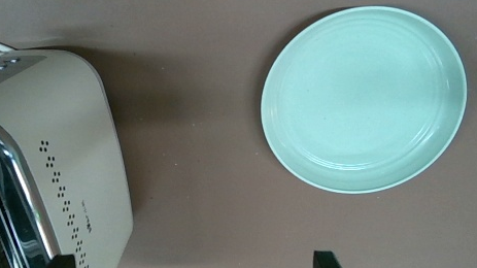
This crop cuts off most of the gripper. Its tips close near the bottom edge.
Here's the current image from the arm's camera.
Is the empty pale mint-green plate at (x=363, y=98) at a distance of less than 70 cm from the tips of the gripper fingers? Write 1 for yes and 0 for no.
1
